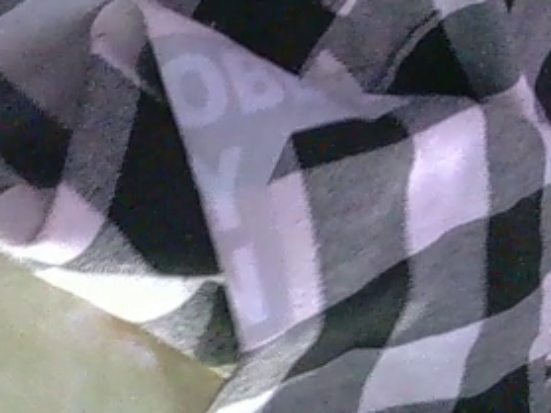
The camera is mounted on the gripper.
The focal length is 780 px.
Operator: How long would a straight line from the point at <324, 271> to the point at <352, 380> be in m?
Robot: 0.072
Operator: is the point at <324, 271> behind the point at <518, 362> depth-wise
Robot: No
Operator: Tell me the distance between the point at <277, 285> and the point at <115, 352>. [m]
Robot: 0.057
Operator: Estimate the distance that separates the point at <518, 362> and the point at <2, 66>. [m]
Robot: 0.210
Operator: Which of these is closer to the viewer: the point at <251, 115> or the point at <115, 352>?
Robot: point at <251, 115>
